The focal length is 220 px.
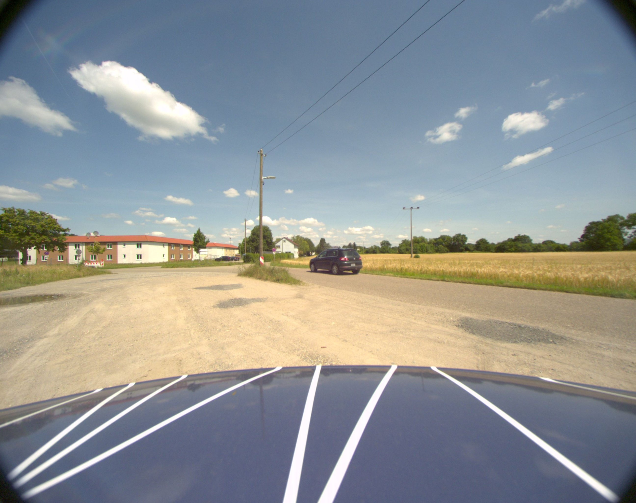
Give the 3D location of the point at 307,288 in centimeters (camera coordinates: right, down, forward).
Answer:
(-54, 157, 1021)

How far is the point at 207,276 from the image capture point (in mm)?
17376

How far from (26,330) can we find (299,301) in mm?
6783

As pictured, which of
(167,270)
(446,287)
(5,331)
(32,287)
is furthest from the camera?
(167,270)

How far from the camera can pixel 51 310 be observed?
7410 mm

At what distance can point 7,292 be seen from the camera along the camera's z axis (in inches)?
448

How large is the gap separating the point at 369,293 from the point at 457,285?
4361 millimetres

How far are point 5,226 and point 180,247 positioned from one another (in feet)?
111

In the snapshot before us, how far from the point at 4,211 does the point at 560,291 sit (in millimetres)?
62206

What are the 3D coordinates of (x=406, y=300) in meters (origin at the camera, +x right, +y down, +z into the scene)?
(2.80, 1.48, 7.12)

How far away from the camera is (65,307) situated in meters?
7.79

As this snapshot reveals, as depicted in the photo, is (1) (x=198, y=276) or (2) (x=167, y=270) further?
(2) (x=167, y=270)

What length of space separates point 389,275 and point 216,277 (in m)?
11.9

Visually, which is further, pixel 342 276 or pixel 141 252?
pixel 141 252

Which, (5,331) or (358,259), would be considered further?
(358,259)

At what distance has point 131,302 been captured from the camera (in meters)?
8.26

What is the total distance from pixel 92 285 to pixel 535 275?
78.3 ft

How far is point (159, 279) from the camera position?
641 inches

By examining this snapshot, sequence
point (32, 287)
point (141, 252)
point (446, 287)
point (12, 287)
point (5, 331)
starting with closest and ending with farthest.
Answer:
point (5, 331)
point (446, 287)
point (12, 287)
point (32, 287)
point (141, 252)

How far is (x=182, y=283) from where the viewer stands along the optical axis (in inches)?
533

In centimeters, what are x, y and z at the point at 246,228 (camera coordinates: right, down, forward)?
(-1518, -537, 4640)

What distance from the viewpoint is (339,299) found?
7664mm

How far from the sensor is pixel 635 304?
19.6 feet
